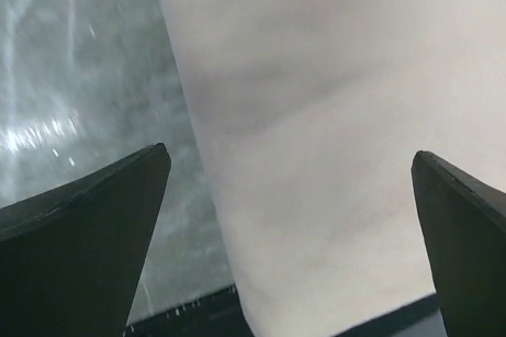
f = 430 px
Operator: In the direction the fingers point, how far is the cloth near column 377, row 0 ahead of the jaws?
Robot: 0.124 meters
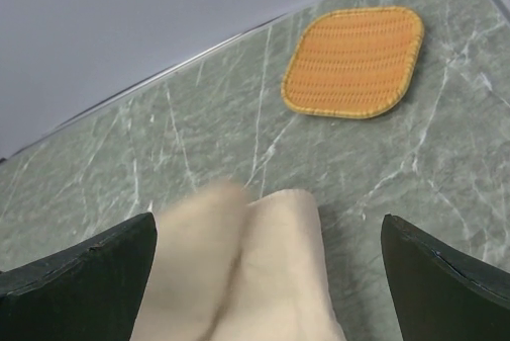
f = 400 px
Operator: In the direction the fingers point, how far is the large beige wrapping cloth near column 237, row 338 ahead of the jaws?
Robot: 0.062 meters
